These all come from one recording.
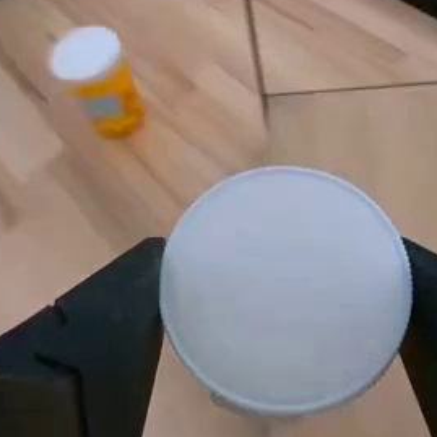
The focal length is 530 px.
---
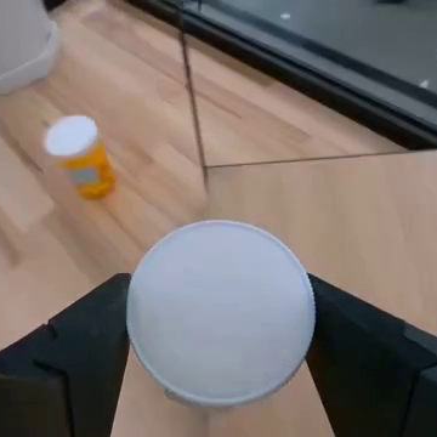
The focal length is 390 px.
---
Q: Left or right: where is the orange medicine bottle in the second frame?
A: left
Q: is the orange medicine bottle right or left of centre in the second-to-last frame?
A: left
